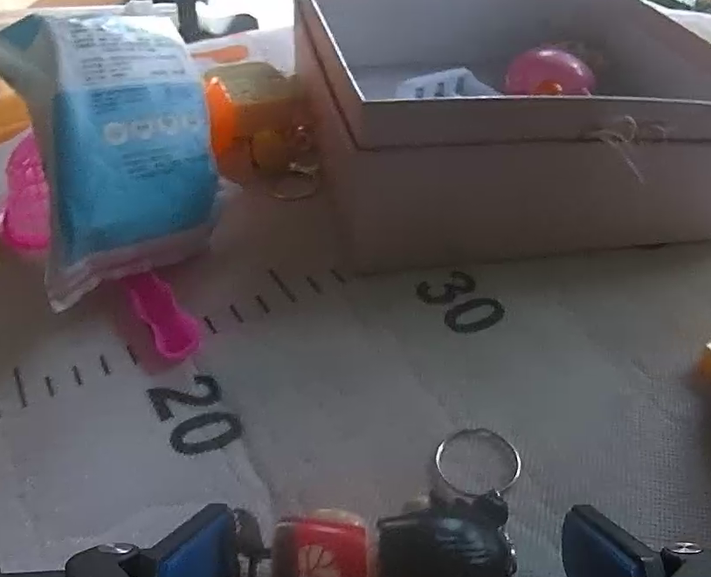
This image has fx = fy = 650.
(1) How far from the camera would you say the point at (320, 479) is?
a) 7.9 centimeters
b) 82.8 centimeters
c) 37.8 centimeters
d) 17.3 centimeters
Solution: d
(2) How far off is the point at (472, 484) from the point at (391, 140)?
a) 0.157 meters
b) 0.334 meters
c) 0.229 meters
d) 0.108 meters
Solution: d
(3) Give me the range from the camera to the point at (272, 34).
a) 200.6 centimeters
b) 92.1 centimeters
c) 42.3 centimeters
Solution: c
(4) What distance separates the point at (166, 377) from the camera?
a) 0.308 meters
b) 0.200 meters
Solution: b
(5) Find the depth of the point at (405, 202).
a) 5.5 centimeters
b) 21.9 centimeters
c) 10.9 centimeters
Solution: b
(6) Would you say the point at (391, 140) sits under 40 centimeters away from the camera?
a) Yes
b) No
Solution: a
